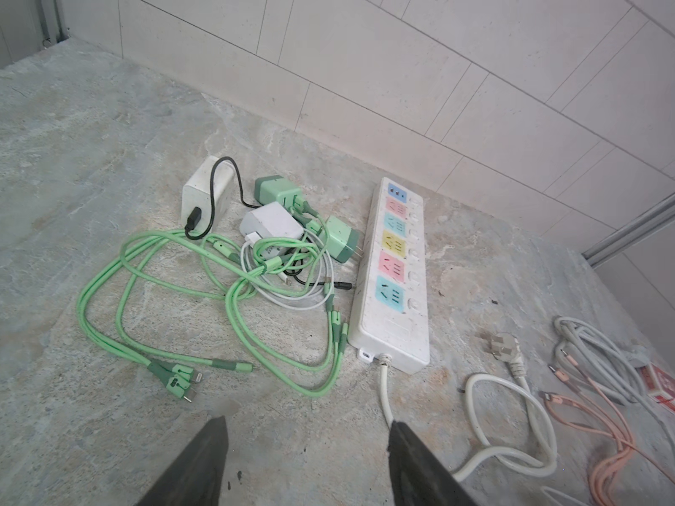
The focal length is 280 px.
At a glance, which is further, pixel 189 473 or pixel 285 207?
pixel 285 207

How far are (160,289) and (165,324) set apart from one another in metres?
0.033

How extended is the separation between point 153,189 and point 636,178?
2.959 ft

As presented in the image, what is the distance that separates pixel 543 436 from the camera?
319 millimetres

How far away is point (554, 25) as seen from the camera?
1.604 feet

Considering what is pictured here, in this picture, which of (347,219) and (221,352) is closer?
(221,352)

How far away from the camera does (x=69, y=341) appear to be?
7.00 inches

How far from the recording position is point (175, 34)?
1.472ft

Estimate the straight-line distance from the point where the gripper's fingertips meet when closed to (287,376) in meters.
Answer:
0.135

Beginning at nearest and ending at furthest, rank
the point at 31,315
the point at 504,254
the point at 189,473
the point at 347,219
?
the point at 189,473
the point at 31,315
the point at 347,219
the point at 504,254

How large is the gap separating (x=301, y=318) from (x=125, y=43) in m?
0.527

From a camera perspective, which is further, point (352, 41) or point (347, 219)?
point (352, 41)

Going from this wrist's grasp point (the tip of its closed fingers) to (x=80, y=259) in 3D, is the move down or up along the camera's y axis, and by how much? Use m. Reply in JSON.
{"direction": "up", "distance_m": 0.052}

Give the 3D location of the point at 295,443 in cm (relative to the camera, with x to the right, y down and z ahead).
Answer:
(-3.3, 13.7, 20.7)

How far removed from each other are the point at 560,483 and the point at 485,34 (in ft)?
1.854

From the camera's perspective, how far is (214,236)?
0.279m

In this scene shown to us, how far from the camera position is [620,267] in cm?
75.5

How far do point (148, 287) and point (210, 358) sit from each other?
81mm

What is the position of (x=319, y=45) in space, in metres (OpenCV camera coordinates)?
(-0.033, -0.313, 0.477)

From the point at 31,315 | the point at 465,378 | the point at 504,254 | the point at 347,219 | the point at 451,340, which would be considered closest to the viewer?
the point at 31,315

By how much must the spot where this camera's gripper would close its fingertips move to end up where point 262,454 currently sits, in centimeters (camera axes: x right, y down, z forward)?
(-4.4, 8.0, 10.2)

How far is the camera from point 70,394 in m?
0.161

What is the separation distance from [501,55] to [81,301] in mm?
645

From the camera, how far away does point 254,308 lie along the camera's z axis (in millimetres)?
262

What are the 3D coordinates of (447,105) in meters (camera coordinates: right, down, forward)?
(0.194, -0.247, 0.553)

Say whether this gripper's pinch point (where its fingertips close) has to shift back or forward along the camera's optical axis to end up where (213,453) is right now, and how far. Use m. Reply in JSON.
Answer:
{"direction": "back", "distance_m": 0.018}

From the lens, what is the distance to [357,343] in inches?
10.89
